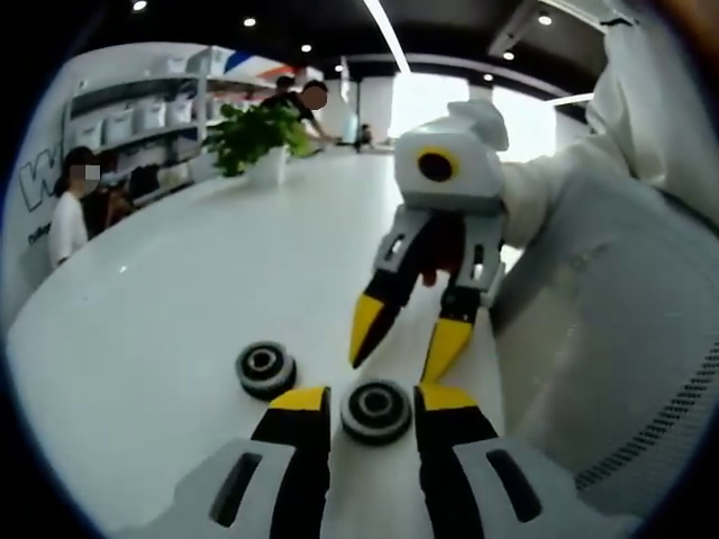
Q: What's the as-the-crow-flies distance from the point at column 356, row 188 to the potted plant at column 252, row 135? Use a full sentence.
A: Going straight from the point at column 356, row 188 to the potted plant at column 252, row 135 covers 14.1 inches.
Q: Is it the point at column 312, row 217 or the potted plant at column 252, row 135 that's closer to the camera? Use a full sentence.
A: Comparing the point at column 312, row 217 with the potted plant at column 252, row 135, the nearer to the camera is the point at column 312, row 217.
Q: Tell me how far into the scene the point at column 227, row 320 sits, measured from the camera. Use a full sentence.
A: The point at column 227, row 320 appears at a camera distance of 7.7 inches.
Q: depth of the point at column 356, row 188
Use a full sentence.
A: From where the picture was taken, the point at column 356, row 188 is about 25.5 inches away.
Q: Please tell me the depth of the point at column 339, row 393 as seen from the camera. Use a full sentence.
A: From where the picture was taken, the point at column 339, row 393 is about 5.8 inches away.
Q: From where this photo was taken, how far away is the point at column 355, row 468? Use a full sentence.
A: The depth of the point at column 355, row 468 is 4.0 inches.
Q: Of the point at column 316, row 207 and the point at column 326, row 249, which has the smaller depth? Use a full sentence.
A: In the depth comparison of the point at column 316, row 207 and the point at column 326, row 249, the closer one is the point at column 326, row 249.
